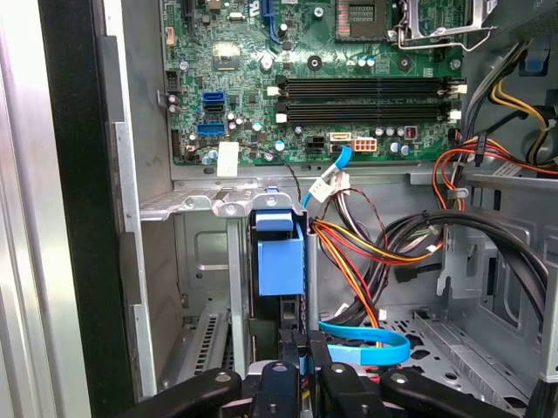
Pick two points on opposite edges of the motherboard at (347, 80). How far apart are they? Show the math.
Physical span ≈ 23.6 cm
Opposite edges: (165, 82), (461, 79)
Span in pixels = √((461 − 165)² + (82 − 79)²) = 296 px
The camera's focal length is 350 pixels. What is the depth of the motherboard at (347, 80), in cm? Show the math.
Distance from the camera = focal length × physical span / span in pixels = 350 × 23.6 / 296 = 27.9 cm
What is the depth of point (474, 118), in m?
0.29
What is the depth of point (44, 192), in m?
0.30
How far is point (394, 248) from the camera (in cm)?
26.9
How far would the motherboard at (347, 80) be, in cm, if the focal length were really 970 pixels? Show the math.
Distance from the camera = focal length × physical span / span in pixels = 970 × 23.6 / 296 = 77.3 cm
